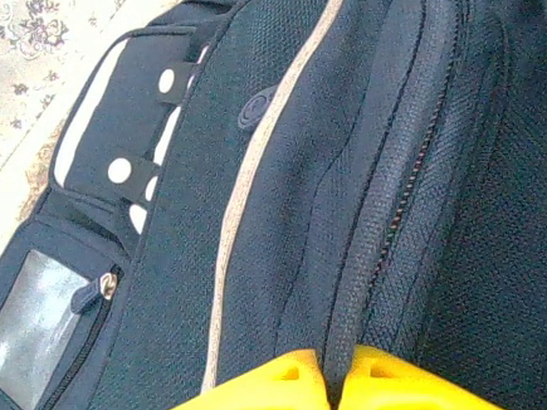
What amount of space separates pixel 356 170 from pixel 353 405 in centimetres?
4.2

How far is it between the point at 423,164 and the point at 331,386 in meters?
0.042

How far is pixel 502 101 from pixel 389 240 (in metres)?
0.042

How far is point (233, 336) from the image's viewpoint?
12.0 cm

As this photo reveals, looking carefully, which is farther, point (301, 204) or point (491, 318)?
point (301, 204)

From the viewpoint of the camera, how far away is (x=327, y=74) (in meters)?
0.118

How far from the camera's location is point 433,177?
8.8cm

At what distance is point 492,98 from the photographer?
0.320 ft

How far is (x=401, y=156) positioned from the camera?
0.277 ft

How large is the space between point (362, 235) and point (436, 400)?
0.092 feet

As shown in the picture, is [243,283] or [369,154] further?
[243,283]

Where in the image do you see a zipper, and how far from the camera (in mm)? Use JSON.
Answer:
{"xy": [386, 230], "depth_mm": 84}

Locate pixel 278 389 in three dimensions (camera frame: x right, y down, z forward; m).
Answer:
(0.001, 0.028, 0.075)

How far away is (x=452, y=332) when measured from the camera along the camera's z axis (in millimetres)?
96

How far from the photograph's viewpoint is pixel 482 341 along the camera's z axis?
0.093 metres

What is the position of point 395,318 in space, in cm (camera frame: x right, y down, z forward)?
(2.2, 2.0, 8.7)

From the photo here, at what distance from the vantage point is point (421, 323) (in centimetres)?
9.3

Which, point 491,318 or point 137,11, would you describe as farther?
point 137,11
